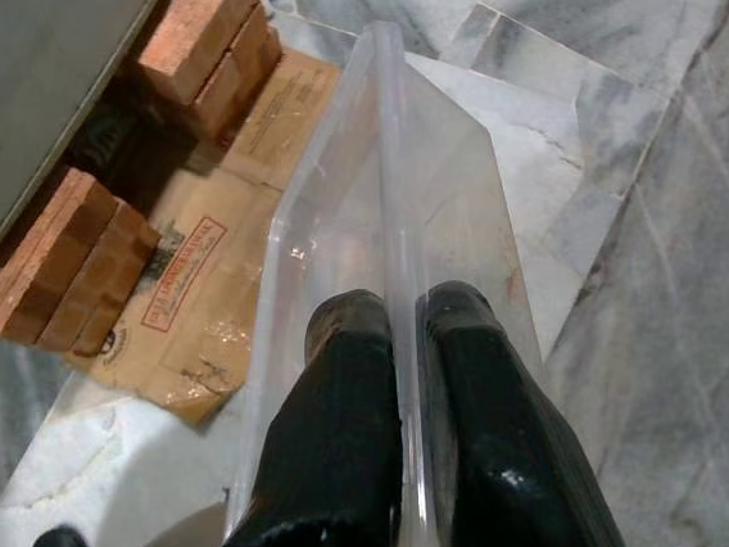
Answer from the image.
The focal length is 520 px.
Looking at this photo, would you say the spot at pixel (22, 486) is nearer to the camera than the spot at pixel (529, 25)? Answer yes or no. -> Yes
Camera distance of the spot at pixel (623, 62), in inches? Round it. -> 33
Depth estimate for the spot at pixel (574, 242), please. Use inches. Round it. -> 30
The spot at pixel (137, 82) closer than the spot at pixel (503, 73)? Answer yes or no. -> Yes
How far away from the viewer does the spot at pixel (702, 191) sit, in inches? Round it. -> 31
